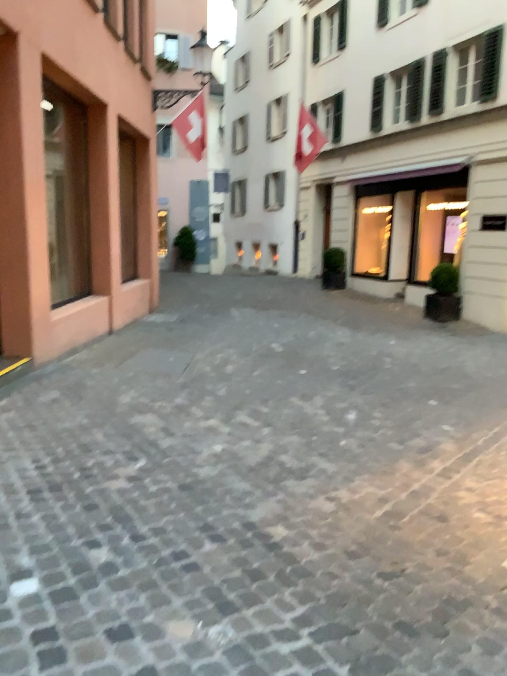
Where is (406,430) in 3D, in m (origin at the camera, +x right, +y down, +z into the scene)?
(1.33, 0.86, 4.86)

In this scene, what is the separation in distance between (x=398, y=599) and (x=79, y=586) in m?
1.23

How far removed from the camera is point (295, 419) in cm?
483

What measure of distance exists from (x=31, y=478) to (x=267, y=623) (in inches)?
64.2

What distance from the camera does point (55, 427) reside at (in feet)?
12.7

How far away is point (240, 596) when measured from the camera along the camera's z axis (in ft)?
6.97

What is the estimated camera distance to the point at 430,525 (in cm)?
301

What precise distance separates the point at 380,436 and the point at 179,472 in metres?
1.99

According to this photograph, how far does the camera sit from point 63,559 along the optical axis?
225 centimetres

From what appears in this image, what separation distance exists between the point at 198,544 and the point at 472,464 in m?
2.45

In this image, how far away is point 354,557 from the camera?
8.40 ft

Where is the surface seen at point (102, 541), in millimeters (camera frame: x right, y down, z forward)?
(-642, 906, 2422)

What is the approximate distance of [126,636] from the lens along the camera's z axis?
5.98 ft

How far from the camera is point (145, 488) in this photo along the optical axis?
3.01 meters

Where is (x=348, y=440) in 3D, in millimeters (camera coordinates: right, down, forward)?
(752, 864, 4406)

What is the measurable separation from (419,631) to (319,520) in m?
0.93

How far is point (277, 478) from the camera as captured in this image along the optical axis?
3.43 metres
